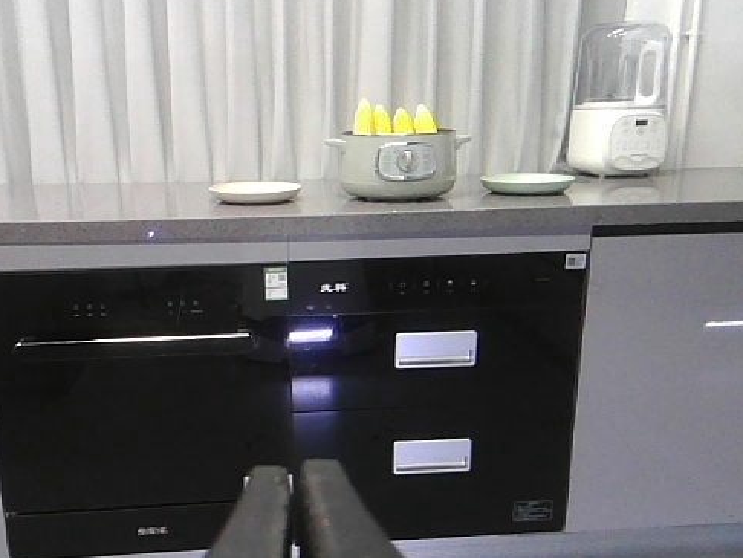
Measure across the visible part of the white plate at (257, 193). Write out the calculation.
Physical size ≈ 16.8 cm
Edges: (213, 193), (295, 193)
Size in pixels = 295 - 213 = 82 px
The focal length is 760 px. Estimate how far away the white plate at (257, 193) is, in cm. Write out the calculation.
Depth = focal length · physical size / size in pixels = 760 · 16.8 / 82 = 155.7 cm
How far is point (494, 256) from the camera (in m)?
1.452
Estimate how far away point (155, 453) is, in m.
1.519
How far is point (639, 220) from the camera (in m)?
1.443
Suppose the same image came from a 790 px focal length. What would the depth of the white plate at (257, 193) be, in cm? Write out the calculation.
Depth = focal length · physical size / size in pixels = 790 · 16.8 / 82 = 161.9 cm
